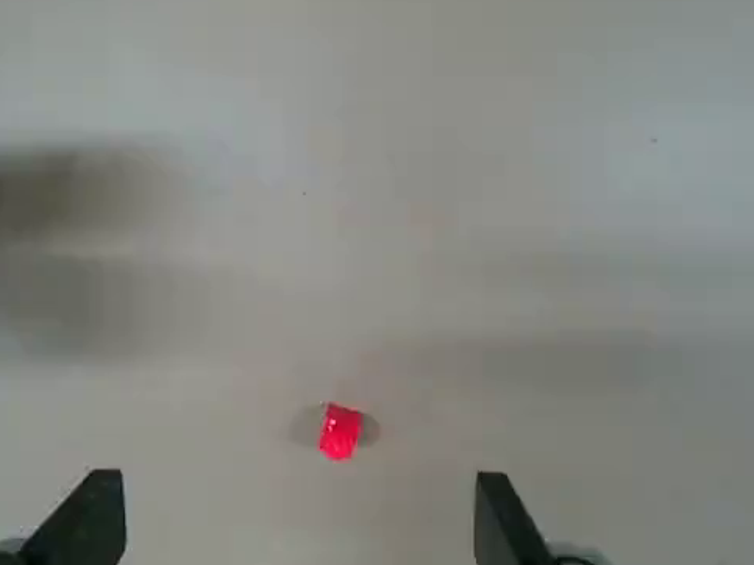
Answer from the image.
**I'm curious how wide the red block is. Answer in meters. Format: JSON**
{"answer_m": 0.04}

